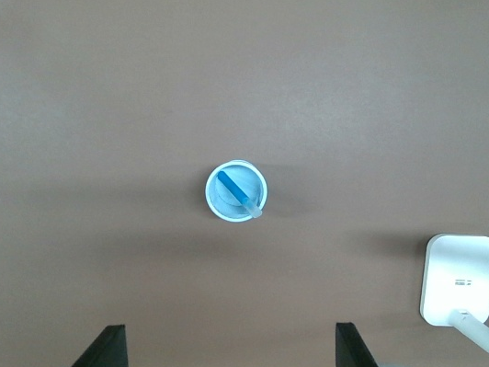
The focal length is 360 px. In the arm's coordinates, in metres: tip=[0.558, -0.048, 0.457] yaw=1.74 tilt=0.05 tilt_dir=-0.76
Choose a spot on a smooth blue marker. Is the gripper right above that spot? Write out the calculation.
Smooth blue marker: pixel (249, 205)
Spot straight below the gripper: (254, 208)
Offset right in the picture ≈ -0.007 m
Offset up in the picture ≈ 0.003 m
Picture right, in the arm's axes = (cos(yaw), sin(yaw)) = (cos(1.74), sin(1.74)) = (-0.168, 0.986)
Picture up, in the arm's axes = (-sin(yaw), cos(yaw)) = (-0.986, -0.168)
Move = offset right * picture right + offset up * picture up = -0.007 * (-0.168, 0.986) + 0.003 * (-0.986, -0.168) = (-0.002, -0.007) m
Target = tip + move = (0.558, -0.048) + (-0.002, -0.007) = (0.556, -0.055) m
Distance to move = sqrt((-0.002)^2 + (-0.007)^2) = 0.007 m
Lined up (within 0.02 m)? 0.007 < 0.02, so yes
